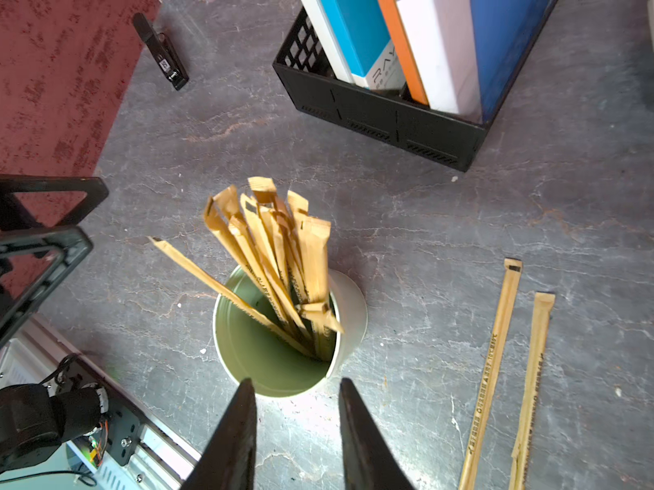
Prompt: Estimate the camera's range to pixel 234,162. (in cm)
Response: around 43 centimetres

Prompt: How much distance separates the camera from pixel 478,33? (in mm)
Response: around 241 millimetres

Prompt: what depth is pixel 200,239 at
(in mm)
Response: around 425 millimetres

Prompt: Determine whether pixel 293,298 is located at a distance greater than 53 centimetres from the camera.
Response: no

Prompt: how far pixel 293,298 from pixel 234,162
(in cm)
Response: around 29 centimetres

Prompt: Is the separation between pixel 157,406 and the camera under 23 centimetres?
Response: no

